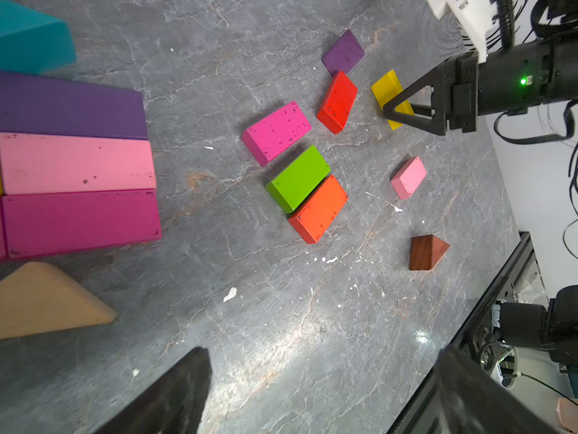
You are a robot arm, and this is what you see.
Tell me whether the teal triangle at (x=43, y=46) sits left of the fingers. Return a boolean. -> True
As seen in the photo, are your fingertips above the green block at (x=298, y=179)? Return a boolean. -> False.
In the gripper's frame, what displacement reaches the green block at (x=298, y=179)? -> Left by 2.0 centimetres, up by 2.1 centimetres, forward by 14.1 centimetres.
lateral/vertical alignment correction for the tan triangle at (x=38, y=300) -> Left by 12.2 centimetres, up by 1.2 centimetres.
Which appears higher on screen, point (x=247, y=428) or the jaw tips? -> The jaw tips.
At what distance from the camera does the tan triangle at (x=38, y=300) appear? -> 10.5 centimetres.
